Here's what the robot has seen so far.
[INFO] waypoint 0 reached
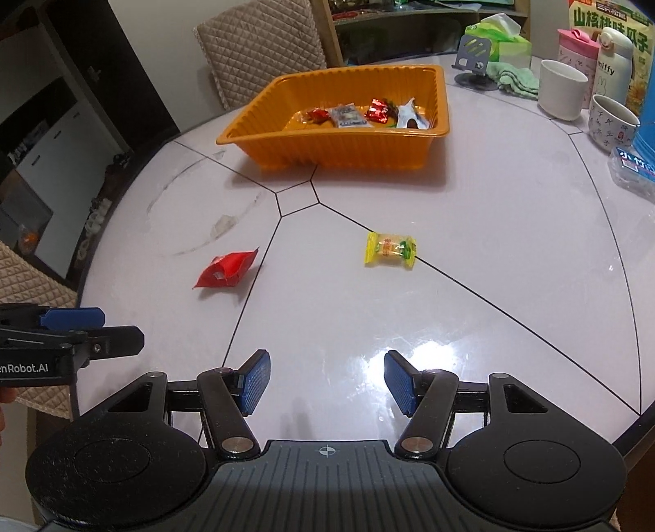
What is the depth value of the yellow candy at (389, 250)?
Roughly 262 mm
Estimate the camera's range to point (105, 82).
Roughly 1835 mm
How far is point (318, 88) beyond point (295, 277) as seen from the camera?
Roughly 137 mm
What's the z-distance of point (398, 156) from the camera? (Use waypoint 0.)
Roughly 313 mm
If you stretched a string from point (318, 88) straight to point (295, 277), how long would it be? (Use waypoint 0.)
Roughly 339 mm
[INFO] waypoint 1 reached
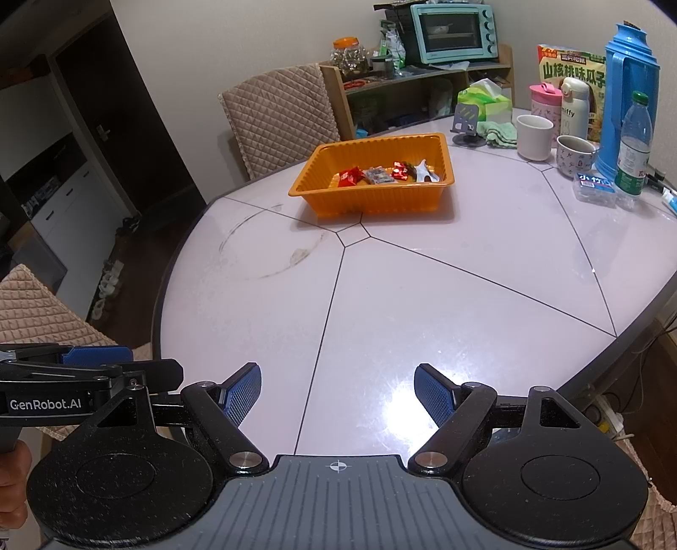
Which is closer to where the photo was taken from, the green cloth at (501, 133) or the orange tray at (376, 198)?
The orange tray
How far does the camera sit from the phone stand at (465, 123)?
Roughly 605 mm
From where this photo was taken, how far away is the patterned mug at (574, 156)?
Roughly 436 mm
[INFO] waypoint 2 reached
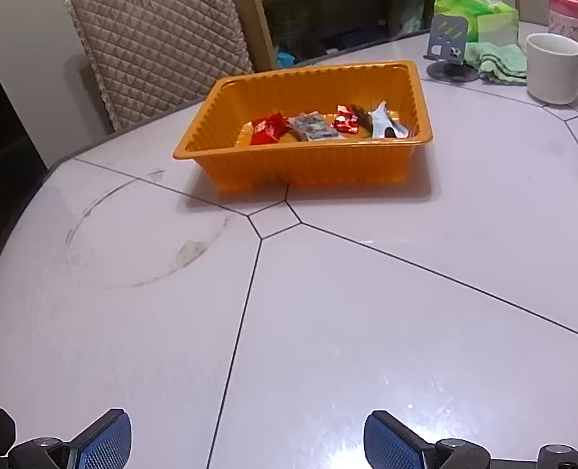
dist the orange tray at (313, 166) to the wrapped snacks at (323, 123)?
Roughly 102 mm
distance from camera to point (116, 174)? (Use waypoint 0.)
Roughly 2203 mm
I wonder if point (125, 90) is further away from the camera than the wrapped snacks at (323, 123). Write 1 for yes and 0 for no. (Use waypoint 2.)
1
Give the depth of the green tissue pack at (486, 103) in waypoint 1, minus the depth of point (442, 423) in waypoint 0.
564 mm
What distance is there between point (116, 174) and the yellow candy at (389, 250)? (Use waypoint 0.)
Roughly 2943 mm
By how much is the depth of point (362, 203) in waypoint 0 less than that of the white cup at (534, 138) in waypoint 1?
183 mm
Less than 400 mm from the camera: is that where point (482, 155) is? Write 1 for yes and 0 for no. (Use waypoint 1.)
0
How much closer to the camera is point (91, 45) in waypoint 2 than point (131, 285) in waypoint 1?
826 mm
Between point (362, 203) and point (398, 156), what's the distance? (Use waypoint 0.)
Roughly 69 mm
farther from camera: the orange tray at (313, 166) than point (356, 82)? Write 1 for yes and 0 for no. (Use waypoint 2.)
0
